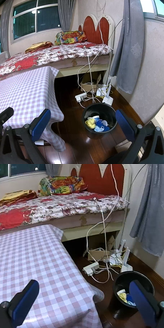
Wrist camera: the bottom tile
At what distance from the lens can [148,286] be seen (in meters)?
0.520

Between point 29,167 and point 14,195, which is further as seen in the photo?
point 29,167

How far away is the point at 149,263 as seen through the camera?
856 millimetres

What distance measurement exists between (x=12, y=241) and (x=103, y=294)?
1.532ft

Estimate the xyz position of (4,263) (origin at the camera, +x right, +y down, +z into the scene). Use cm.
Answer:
(-28.7, 6.0, 33.7)

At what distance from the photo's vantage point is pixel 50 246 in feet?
1.403

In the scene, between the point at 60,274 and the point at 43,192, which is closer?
the point at 60,274

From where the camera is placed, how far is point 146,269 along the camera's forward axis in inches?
34.41

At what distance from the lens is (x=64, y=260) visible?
0.355 meters

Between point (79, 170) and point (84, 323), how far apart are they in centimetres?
188.0

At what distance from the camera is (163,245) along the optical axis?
566 mm

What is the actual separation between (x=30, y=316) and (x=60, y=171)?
7.838 feet

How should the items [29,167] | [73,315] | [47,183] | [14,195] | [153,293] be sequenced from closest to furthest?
[73,315], [153,293], [14,195], [47,183], [29,167]

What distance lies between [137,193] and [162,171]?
15.18 inches

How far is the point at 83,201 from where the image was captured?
0.812 m

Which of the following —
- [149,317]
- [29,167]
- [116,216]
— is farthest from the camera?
[29,167]

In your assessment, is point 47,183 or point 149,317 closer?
point 149,317

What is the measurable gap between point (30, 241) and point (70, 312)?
37.1cm

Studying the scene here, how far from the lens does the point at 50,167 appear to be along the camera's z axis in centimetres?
166.2

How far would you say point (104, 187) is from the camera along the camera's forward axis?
42.91 inches

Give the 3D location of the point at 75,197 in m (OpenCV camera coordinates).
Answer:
(-0.066, -0.489, 1.052)

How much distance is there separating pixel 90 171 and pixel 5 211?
113.9 centimetres

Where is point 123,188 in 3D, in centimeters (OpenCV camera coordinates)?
(37.9, -52.9, 86.5)
